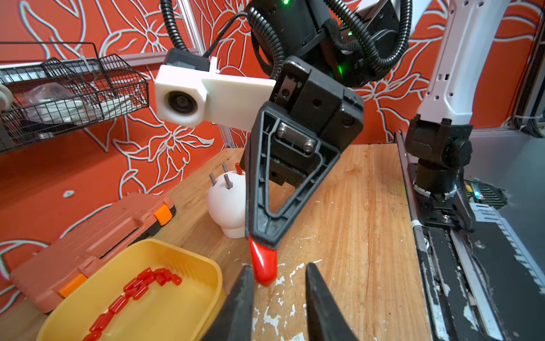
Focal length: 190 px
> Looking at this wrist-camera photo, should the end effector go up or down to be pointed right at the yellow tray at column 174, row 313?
Down
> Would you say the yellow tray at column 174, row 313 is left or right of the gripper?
Left
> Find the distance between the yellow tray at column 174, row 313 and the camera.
30.4 centimeters
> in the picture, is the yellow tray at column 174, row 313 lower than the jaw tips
Yes
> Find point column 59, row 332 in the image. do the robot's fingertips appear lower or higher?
Higher
